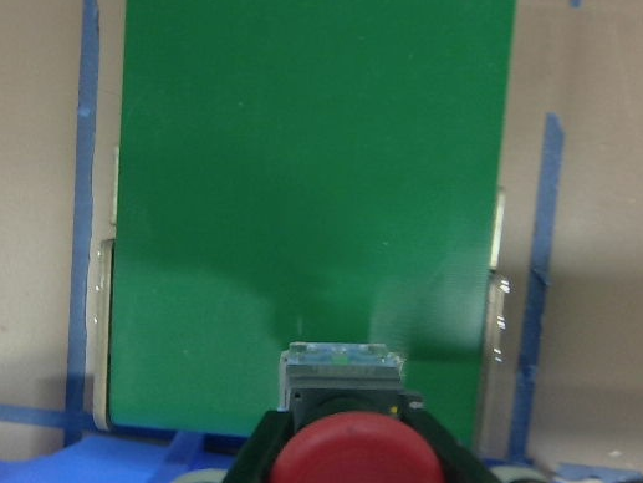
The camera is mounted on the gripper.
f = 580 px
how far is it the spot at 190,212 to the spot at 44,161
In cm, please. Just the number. 12.2
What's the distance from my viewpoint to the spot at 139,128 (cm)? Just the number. 22.6
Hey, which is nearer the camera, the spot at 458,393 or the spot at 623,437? spot at 458,393
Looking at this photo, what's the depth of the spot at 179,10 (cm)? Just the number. 22.0
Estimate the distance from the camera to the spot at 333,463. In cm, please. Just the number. 12.2
